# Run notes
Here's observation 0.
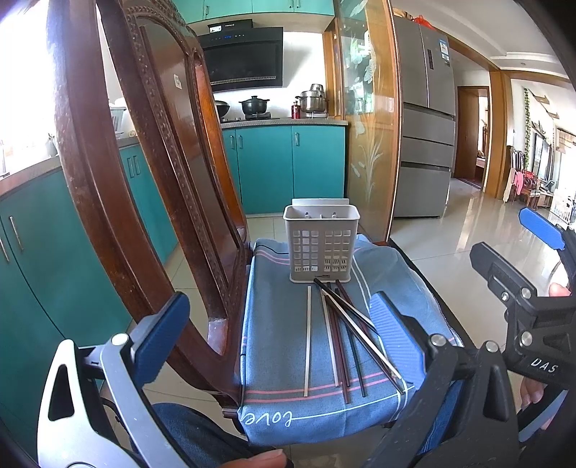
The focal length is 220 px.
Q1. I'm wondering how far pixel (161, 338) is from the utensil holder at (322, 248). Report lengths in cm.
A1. 38.4

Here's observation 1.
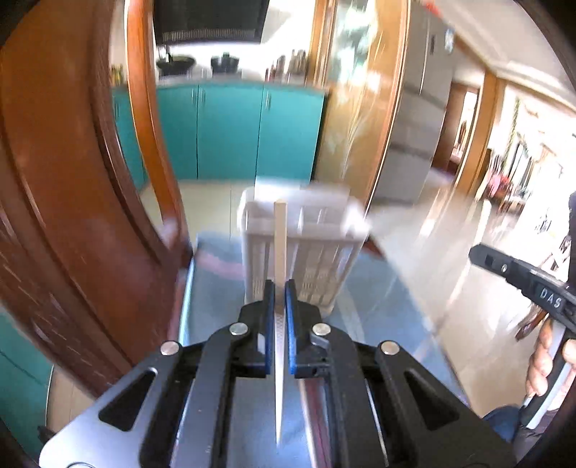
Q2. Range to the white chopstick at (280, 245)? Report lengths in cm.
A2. 12.8

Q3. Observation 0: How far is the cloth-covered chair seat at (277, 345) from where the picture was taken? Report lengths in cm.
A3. 32.9

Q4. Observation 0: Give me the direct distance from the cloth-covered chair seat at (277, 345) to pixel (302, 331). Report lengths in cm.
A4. 5.4

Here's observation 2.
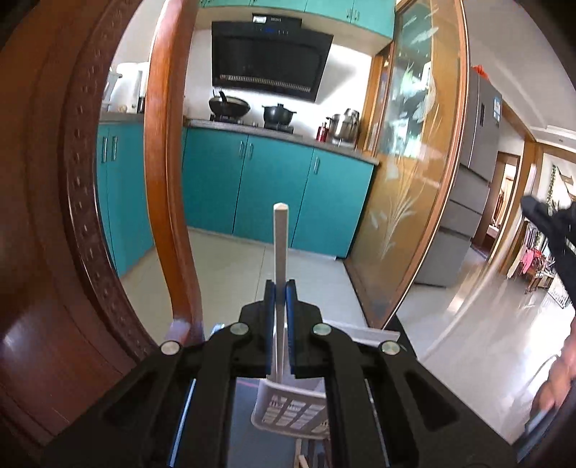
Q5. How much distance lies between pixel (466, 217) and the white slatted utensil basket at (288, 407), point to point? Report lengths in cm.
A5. 184.1

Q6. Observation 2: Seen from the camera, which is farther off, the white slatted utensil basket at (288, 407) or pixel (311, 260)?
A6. pixel (311, 260)

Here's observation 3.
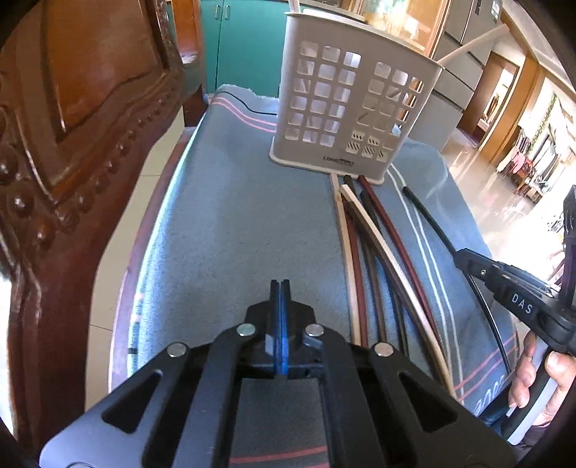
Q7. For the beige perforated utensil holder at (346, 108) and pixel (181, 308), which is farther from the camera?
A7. beige perforated utensil holder at (346, 108)

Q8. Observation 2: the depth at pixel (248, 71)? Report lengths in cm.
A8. 141.6

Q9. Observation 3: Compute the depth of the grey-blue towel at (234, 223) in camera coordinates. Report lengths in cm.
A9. 16.6

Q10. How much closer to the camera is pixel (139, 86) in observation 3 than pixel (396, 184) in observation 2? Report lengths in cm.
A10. 98.4

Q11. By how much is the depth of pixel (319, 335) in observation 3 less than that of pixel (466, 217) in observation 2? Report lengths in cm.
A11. 118.1

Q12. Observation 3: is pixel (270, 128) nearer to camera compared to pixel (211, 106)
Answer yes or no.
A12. no

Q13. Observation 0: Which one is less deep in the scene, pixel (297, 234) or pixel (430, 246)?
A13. pixel (297, 234)

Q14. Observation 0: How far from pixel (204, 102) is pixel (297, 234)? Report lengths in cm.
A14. 33.8

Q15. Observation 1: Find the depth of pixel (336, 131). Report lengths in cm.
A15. 127.1

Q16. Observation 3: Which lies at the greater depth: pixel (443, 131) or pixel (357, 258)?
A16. pixel (443, 131)

